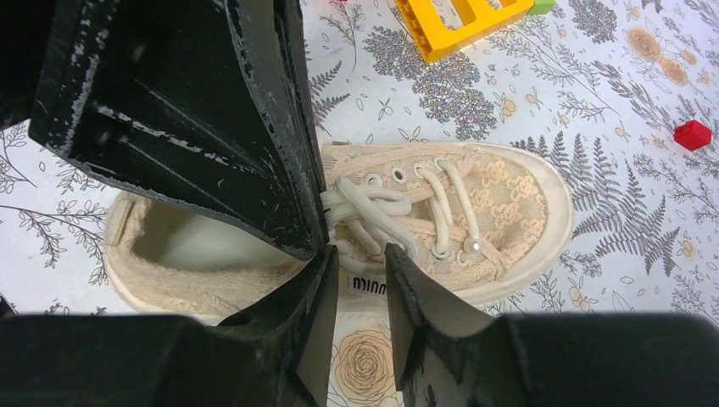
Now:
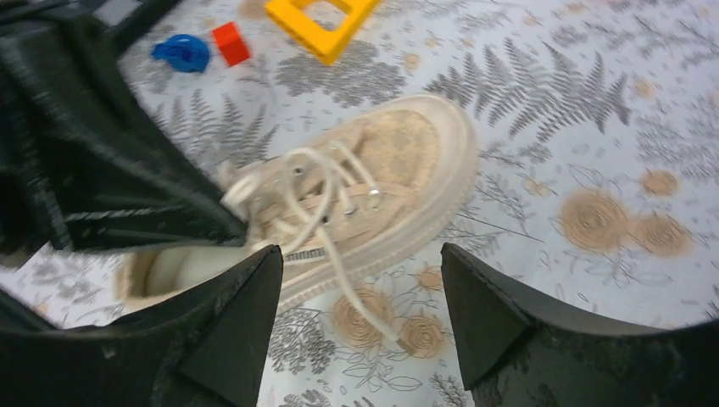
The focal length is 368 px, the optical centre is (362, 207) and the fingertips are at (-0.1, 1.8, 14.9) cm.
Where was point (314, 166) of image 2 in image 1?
[418, 180]
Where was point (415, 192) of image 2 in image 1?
[506, 263]
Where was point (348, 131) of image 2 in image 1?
[458, 157]
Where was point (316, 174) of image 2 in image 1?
[417, 190]
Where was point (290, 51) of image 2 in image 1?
[391, 21]
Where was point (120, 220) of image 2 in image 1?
[167, 146]
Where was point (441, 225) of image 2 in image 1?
[494, 302]
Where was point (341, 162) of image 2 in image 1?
[444, 189]
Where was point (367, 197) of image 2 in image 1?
[463, 248]
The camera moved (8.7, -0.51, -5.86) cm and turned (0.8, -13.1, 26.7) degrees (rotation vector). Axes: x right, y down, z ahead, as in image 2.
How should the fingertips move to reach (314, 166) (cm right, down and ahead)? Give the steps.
In image 1: (418, 180)
Lens distortion: small
Corrected for the turn = (418, 180) rotated by (-0.8, 13.1, -26.7) degrees = (487, 140)
Parallax in x = 487 - 314 = 173 px
Pixels from centre = 487 - 362 = 125 px
Depth = (focal length · move right - pixels from centre · move ahead) / parallax = (368 · 8.7 - 125 · (-5.86)) / 173 = (3201.6 - (-732.5)) / 173 = 3934.1 / 173 = 22.7 cm
Right of the camera = (x - centre x) · depth / focal length = (314 - 362) · 22.7 / 368 = -3.0 cm
Down from the camera = (y - centre y) · depth / focal length = (166 - 207) · 22.7 / 368 = -2.5 cm
From the fingertips = (right, down, depth) - fingertips = (-3.0, -2.5, 22.7) - (-0.1, 1.8, 14.9) = (-2.9, -4.3, 7.8) cm
Between the fingers? no
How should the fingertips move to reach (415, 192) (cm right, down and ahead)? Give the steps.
In image 1: (506, 263)
Lens distortion: small
Corrected for the turn = (506, 263) rotated by (-0.8, 13.1, -26.7) degrees = (625, 175)
Parallax in x = 625 - 415 = 210 px
Pixels from centre = 625 - 362 = 263 px
Depth = (focal length · move right - pixels from centre · move ahead) / parallax = (368 · 8.7 - 263 · (-5.86)) / 210 = (3201.6 - (-1541.18)) / 210 = 4742.78 / 210 = 22.6 cm
Right of the camera = (x - centre x) · depth / focal length = (415 - 362) · 22.6 / 368 = 3.3 cm
Down from the camera = (y - centre y) · depth / focal length = (192 - 207) · 22.6 / 368 = -0.9 cm
From the fingertips = (right, down, depth) - fingertips = (3.3, -0.9, 22.6) - (-0.1, 1.8, 14.9) = (3.4, -2.7, 7.7) cm
Between the fingers? no
